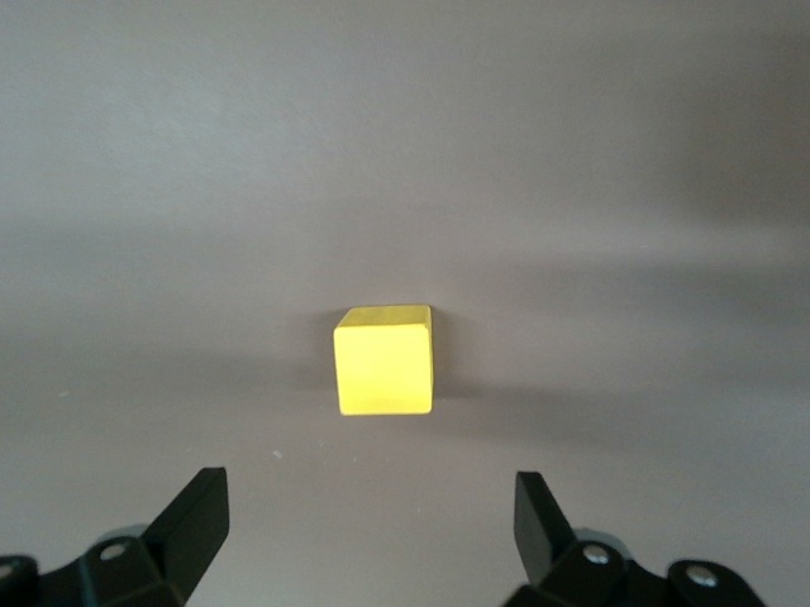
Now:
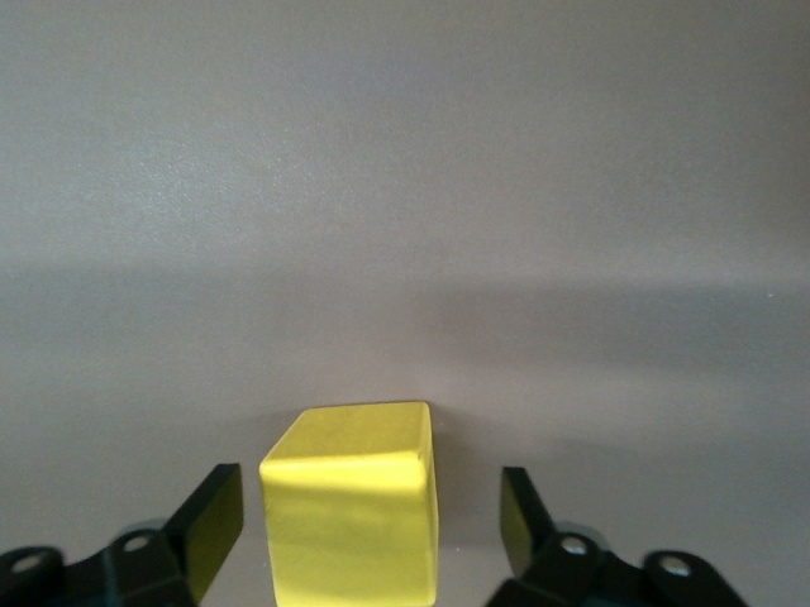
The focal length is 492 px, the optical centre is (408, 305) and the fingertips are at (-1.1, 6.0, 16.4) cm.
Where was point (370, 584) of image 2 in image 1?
[394, 398]
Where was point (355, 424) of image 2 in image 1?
[386, 313]
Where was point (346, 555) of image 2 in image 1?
[381, 381]
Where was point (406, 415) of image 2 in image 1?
[417, 309]
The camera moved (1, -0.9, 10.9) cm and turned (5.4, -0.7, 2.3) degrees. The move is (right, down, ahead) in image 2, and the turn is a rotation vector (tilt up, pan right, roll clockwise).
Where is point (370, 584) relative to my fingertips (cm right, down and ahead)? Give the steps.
In image 1: (394, 398)
Lens distortion: small
Corrected for the turn = (394, 398) rotated by (-5.4, 0.7, -2.3) degrees = (405, 447)
Shift in y = 447 − 584 = -137 px
Pixels from centre = 447 − 305 = 142 px
Depth = (focal length × move down − pixels from centre × move ahead) / shift = (492 × (-0.9) − 142 × 10.9) / (-137) = (-442.8 − 1547.8) / (-137) = -1990.6 / (-137) = 14.5 cm
Right of the camera = (x − centre x) × depth / focal length = (370 − 408) × 14.5 / 492 = -1.1 cm
Down from the camera = (y − centre y) × depth / focal length = (584 − 305) × 14.5 / 492 = 8.2 cm
From the fingertips = (right, down, depth) − fingertips = (-1.1, 8.2, 14.5) − (-1.1, 6.0, 16.4) = (0.0, 2.2, -1.9) cm
Between the fingers? no
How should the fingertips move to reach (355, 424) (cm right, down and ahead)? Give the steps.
In image 1: (386, 313)
Lens distortion: small
Corrected for the turn = (386, 313) rotated by (-5.4, 0.7, -2.3) degrees = (393, 360)
Shift in y = 360 − 424 = -64 px
Pixels from centre = 360 − 305 = 55 px
Depth = (focal length × move down − pixels from centre × move ahead) / shift = (492 × (-0.9) − 55 × 10.9) / (-64) = (-442.8 − 599.5) / (-64) = -1042.3 / (-64) = 16.3 cm
Right of the camera = (x − centre x) × depth / focal length = (355 − 408) × 16.3 / 492 = -1.8 cm
Down from the camera = (y − centre y) × depth / focal length = (424 − 305) × 16.3 / 492 = 3.9 cm
From the fingertips = (right, down, depth) − fingertips = (-1.8, 3.9, 16.3) − (-1.1, 6.0, 16.4) = (-0.7, -2.1, -0.1) cm
Between the fingers? no
